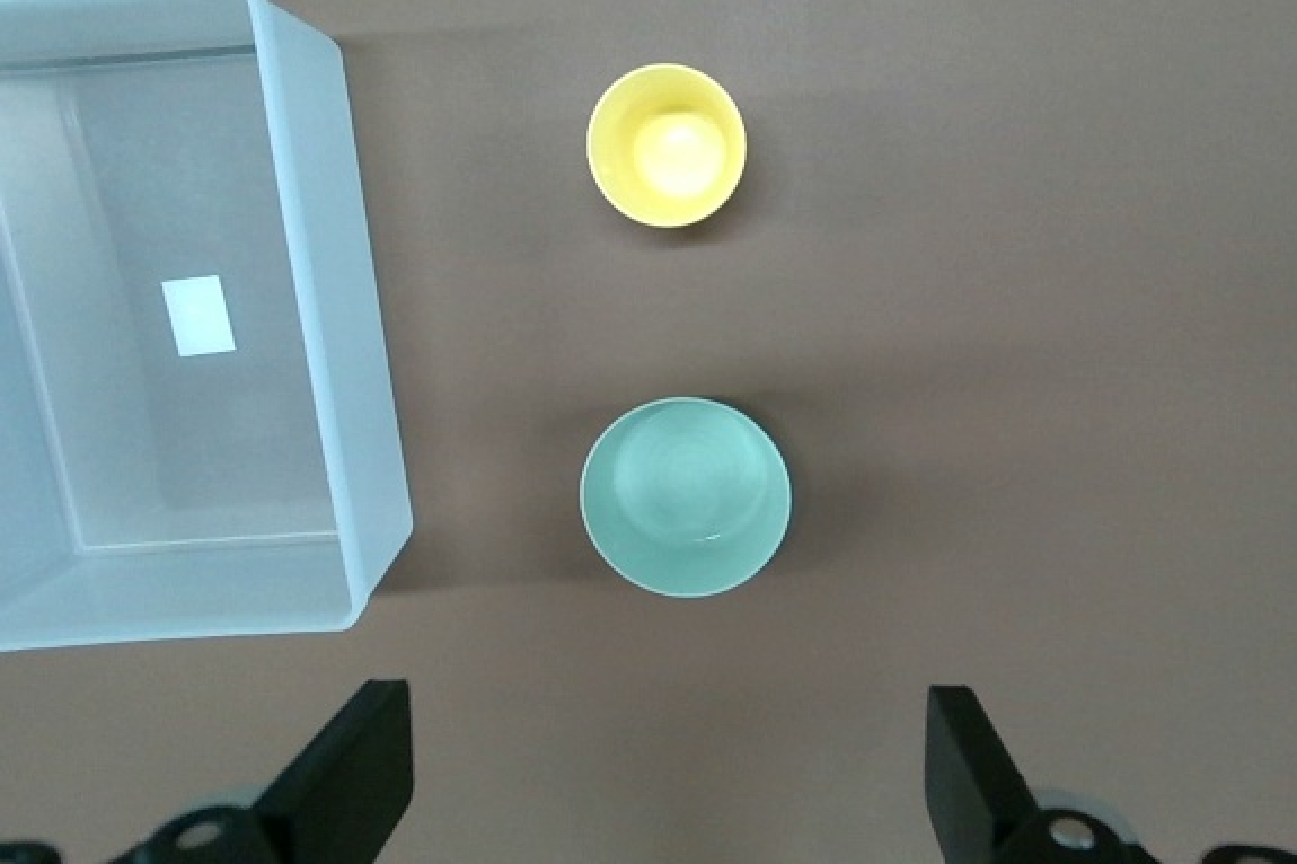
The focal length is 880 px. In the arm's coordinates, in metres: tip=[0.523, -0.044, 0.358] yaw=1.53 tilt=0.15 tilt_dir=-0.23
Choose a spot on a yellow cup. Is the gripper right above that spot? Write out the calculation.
Yellow cup: at (664, 134)
Where the gripper would land: (728, 331)
Gap right in the picture ≈ -0.034 m
Gap up in the picture ≈ 0.115 m
Picture right, in the arm's axes = (cos(yaw), sin(yaw)) = (cos(1.53), sin(1.53)) = (0.041, 0.999)
Picture up, in the arm's axes = (-sin(yaw), cos(yaw)) = (-0.999, 0.041)
Move = gap right × picture right + gap up × picture up = -0.034 × (0.041, 0.999) + 0.115 × (-0.999, 0.041) = (-0.116, -0.029) m
Goal = tip + move = (0.523, -0.044) + (-0.116, -0.029) = (0.407, -0.073) m
Distance to move = √((-0.116)² + (-0.029)²) = 0.120 m
Lined up (within 0.02 m)? 0.120 ≥ 0.02, so no
